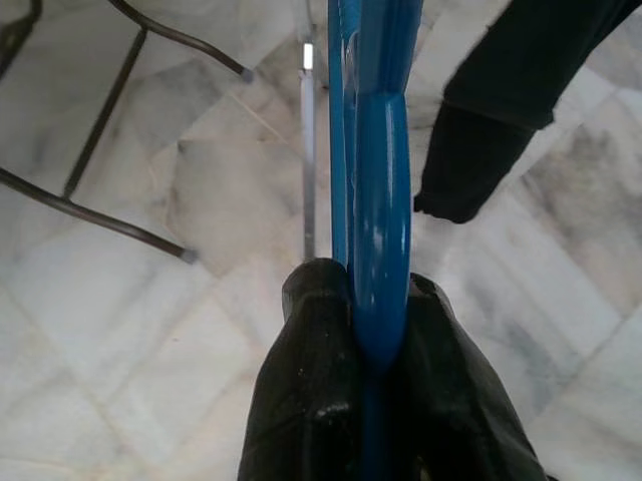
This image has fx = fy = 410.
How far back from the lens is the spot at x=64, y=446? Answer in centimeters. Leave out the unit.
66.1
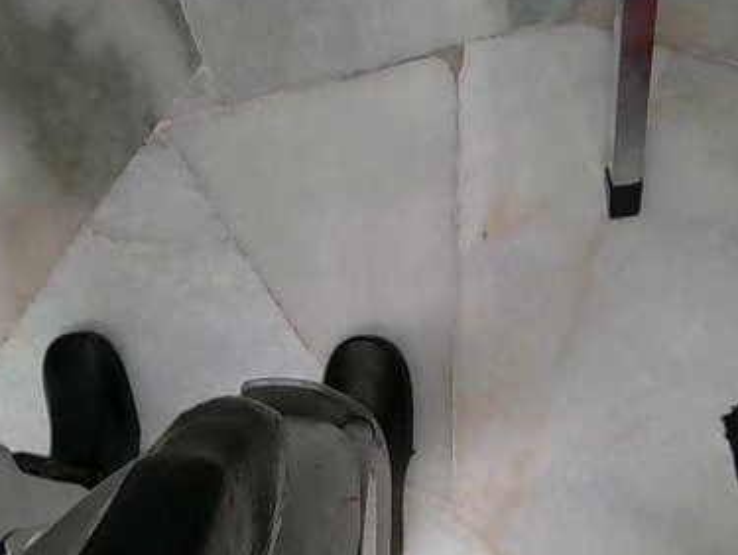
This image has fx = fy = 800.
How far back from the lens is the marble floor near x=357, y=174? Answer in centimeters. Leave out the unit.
62.3
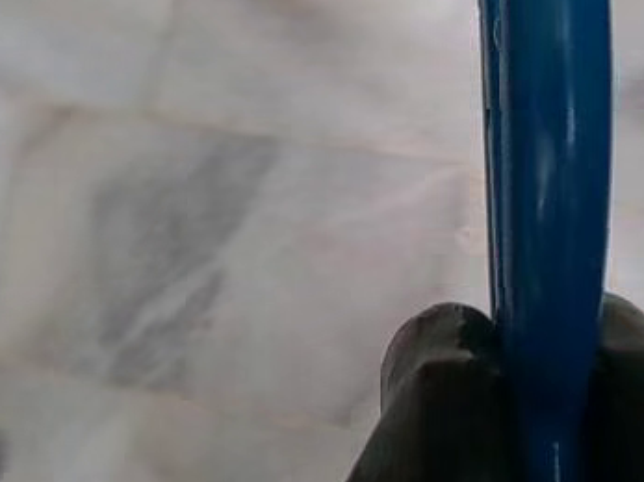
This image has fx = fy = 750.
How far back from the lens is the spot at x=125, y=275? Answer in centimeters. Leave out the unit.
71.8
